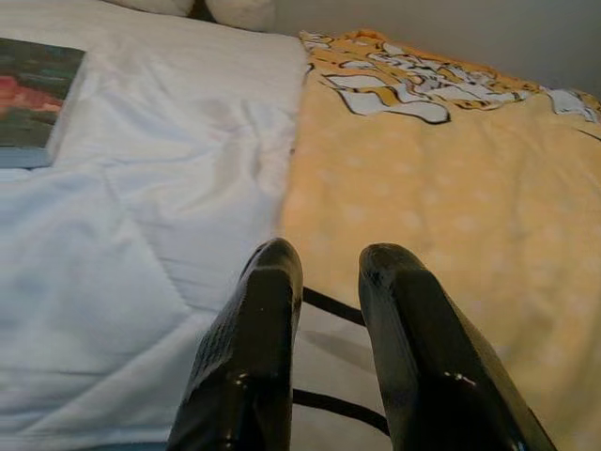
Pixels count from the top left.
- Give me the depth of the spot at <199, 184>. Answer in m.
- About 0.216 metres
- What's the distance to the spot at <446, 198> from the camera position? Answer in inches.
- About 9.2 inches
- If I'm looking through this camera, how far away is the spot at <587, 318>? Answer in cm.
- About 20.0 centimetres
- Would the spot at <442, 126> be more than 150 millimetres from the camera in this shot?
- Yep
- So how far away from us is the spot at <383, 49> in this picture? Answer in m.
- About 1.139 metres
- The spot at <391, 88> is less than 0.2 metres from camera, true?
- Nope
